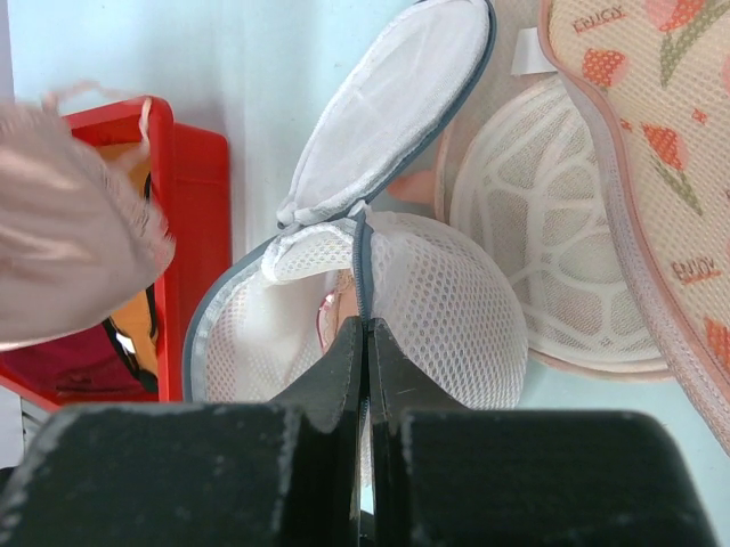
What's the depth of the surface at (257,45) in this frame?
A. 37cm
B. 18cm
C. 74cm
A.
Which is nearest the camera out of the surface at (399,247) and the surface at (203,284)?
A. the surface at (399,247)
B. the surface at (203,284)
A.
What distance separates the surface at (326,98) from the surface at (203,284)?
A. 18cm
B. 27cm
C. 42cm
A.
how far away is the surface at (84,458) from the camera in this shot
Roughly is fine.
3cm
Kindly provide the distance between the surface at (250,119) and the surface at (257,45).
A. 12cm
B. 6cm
B.
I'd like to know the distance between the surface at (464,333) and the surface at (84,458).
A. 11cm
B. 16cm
B.
